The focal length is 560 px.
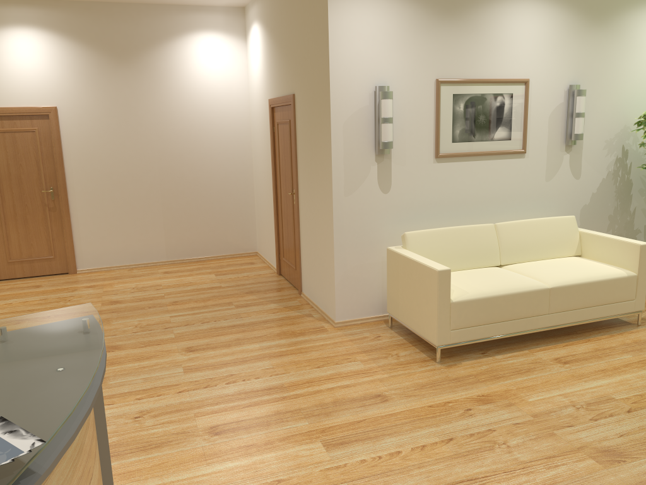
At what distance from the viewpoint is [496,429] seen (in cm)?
335

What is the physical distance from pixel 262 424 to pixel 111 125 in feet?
16.5

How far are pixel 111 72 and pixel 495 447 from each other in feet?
20.4

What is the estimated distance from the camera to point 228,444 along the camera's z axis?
327cm

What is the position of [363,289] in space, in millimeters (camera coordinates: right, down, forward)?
(374, 432, 5136)

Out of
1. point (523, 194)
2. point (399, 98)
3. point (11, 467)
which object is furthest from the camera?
point (523, 194)

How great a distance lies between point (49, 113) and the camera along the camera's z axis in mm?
6845

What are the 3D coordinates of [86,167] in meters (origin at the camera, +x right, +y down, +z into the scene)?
(-3.00, -0.96, 7.11)

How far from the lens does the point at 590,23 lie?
17.8ft

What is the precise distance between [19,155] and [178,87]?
2.12 m

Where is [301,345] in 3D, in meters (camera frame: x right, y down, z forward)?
(-0.18, 0.87, 4.70)

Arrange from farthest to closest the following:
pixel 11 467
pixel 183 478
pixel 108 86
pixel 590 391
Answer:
1. pixel 108 86
2. pixel 590 391
3. pixel 183 478
4. pixel 11 467

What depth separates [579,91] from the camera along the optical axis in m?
5.36

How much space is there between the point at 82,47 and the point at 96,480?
20.6 feet

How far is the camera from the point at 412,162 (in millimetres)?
5061

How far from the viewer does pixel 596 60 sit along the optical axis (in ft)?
18.1

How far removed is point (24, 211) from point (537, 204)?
6.03 metres

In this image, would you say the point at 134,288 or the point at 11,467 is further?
the point at 134,288

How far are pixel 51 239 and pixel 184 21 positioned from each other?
10.7ft

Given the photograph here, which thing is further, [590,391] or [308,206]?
[308,206]

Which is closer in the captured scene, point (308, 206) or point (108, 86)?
point (308, 206)

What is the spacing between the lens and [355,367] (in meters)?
4.25

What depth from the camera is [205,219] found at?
25.4 ft
